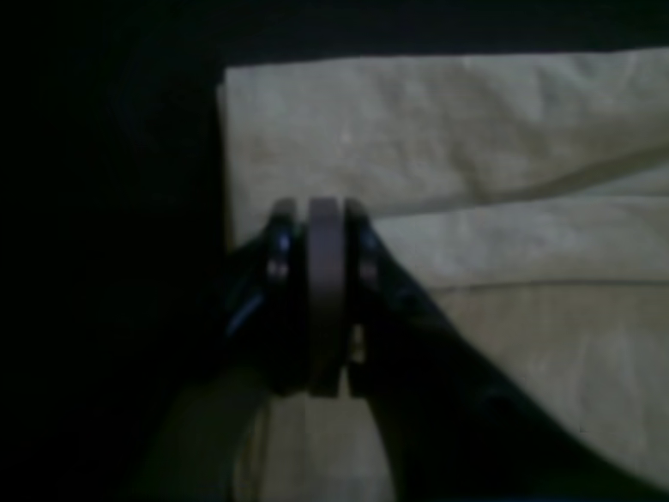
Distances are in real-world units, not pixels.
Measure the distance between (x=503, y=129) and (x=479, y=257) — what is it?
0.044 m

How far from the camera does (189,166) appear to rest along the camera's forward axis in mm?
163

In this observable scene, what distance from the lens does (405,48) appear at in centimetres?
16.1

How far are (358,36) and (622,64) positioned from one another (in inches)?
3.52

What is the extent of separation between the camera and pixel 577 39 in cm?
16.0

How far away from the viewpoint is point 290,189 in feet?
0.528

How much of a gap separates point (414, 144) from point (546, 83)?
0.049 meters

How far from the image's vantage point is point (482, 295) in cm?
16.3

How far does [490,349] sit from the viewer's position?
0.164 m

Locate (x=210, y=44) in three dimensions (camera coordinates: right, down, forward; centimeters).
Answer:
(-4.4, -7.2, 16.1)

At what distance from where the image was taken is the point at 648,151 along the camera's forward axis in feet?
0.529

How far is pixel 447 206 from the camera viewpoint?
0.162m

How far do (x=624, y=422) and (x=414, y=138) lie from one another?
12.1 cm

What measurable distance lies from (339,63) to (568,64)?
7.7cm

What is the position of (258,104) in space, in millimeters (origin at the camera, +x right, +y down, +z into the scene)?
(-27, -51, 161)

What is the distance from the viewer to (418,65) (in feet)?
0.528

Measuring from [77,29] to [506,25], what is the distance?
0.492 ft

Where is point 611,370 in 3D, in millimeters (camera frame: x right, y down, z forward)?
(94, 41, 162)
